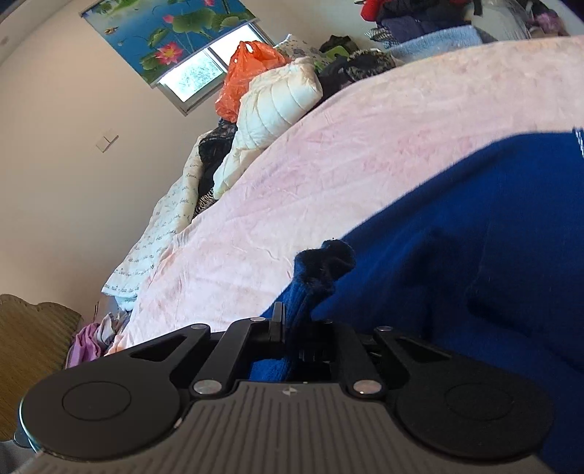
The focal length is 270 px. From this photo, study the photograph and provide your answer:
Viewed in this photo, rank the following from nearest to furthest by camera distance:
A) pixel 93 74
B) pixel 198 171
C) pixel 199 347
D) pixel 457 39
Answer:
1. pixel 199 347
2. pixel 457 39
3. pixel 198 171
4. pixel 93 74

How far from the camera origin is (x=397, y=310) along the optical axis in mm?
164

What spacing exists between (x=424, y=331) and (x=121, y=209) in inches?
82.88

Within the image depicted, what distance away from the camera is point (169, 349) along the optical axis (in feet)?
0.245

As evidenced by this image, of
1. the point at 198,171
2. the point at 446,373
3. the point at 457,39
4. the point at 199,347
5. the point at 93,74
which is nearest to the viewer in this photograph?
the point at 446,373

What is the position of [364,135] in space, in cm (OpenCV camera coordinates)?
(12.3, -17.8, 41.8)

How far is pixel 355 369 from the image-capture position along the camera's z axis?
0.064 m

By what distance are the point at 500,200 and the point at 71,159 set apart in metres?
2.277

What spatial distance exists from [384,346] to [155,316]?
486 millimetres

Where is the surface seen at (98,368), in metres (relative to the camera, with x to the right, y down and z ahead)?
(-0.050, 0.033, 0.052)

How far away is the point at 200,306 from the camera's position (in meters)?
0.393

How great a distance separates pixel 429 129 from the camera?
0.316 meters

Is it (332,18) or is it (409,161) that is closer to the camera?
(409,161)

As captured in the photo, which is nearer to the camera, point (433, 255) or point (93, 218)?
point (433, 255)

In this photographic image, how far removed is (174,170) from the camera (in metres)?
1.904

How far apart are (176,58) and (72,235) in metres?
1.603

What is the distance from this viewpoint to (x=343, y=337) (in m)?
0.083

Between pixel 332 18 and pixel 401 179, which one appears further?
pixel 332 18

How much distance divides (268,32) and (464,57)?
2.371 m

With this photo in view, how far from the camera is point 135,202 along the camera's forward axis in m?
1.792

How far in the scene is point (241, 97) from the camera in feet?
2.904

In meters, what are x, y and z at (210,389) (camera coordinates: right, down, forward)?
(-0.018, 0.034, 0.054)

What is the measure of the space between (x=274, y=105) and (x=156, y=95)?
63.00 inches
